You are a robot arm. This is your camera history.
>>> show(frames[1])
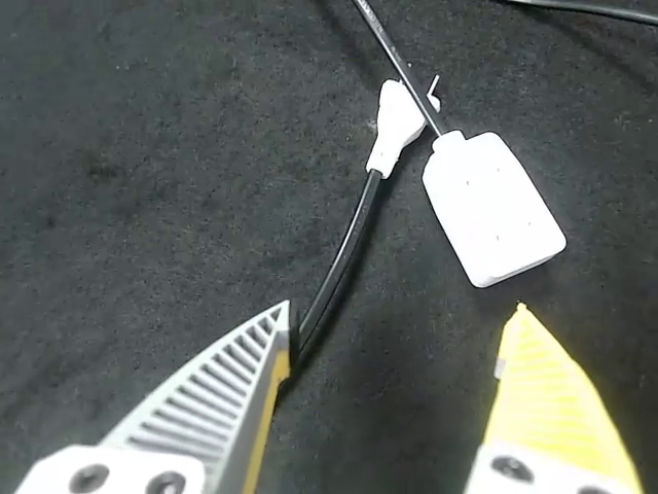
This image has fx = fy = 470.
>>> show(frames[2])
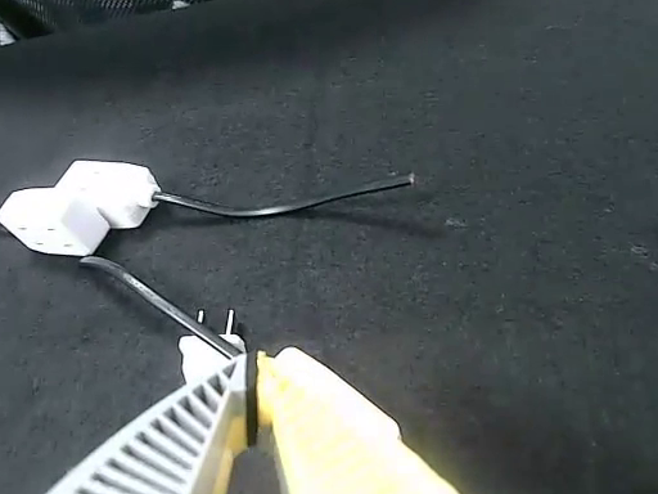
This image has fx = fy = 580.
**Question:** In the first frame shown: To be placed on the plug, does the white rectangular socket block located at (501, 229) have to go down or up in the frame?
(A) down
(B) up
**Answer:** B

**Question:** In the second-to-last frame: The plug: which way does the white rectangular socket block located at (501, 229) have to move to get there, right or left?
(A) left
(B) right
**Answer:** A

